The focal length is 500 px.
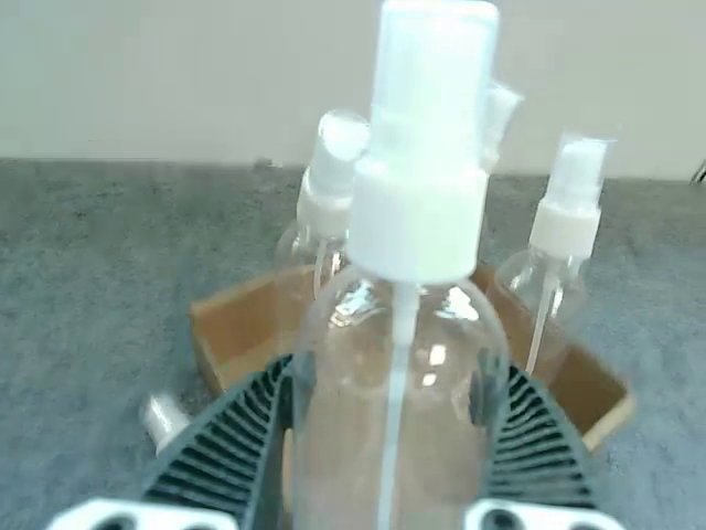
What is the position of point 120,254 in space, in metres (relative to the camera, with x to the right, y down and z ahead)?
(-0.153, -0.007, 0.311)

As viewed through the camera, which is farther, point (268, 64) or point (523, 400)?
point (268, 64)

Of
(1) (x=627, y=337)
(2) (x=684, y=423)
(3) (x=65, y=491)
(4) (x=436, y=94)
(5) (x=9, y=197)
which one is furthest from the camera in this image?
(5) (x=9, y=197)

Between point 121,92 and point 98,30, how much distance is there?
0.041 m

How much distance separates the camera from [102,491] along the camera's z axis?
8.26 inches

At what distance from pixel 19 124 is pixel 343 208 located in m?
0.315

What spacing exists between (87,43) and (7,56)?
5.5 centimetres

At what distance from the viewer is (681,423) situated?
0.264 metres

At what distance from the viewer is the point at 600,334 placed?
1.005 ft

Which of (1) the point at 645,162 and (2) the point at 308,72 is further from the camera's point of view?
(1) the point at 645,162

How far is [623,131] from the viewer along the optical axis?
1.342 ft

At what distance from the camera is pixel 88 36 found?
1.058ft

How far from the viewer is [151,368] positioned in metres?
0.256

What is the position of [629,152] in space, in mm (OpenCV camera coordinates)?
(223, -95, 424)

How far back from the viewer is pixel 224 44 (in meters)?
0.334

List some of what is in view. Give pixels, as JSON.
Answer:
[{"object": "capped bottle", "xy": [397, 332]}]

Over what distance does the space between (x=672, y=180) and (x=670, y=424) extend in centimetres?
26.9

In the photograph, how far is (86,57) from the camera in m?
0.332
